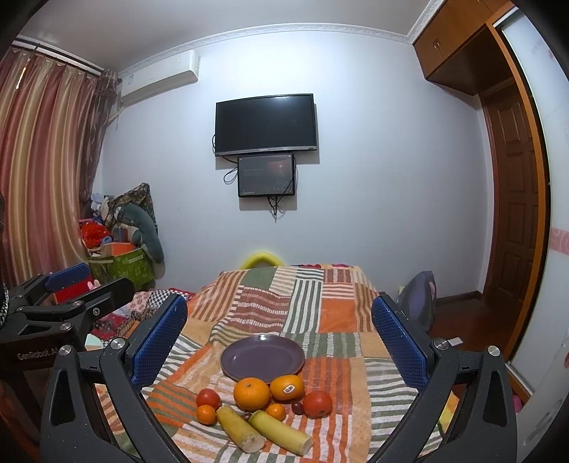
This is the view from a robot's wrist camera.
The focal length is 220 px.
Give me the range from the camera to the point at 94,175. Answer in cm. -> 155.0
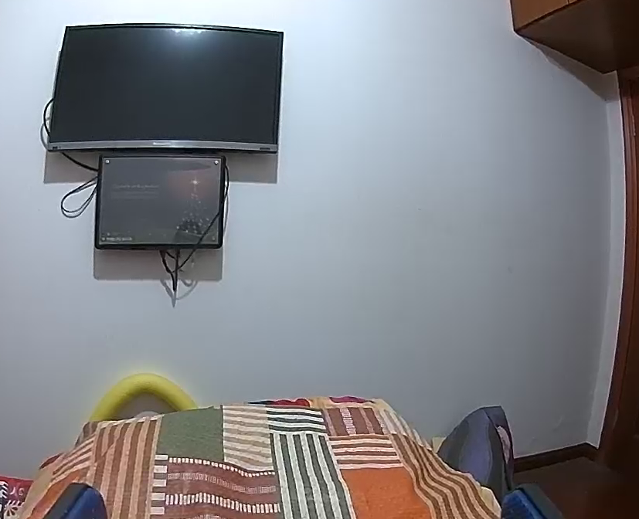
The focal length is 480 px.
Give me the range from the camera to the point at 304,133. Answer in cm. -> 158.4
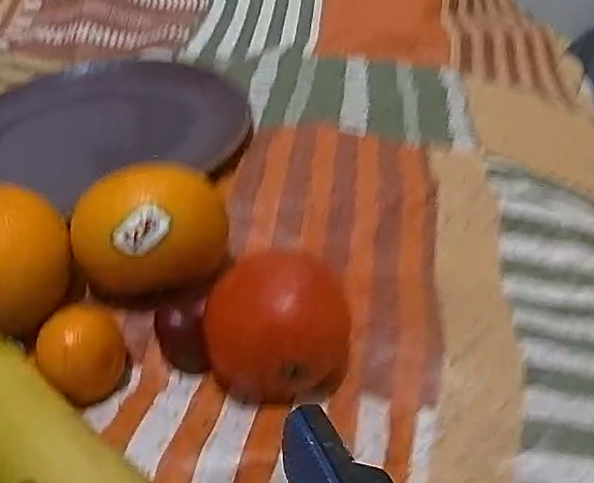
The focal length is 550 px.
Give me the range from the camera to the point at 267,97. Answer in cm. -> 35.7
